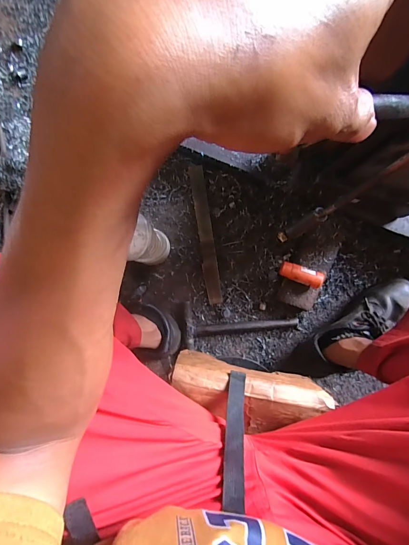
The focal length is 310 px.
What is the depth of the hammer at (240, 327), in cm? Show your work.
Edge pixels: (181, 309), (297, 326)
True span across the line of sight ≈ 27.1 cm
Span in the image = √((297 - 181)² + (326 - 309)²) = 117 px
Depth = focal length · true span / span in the image = 310 · 27.1 / 117 = 71.8 cm
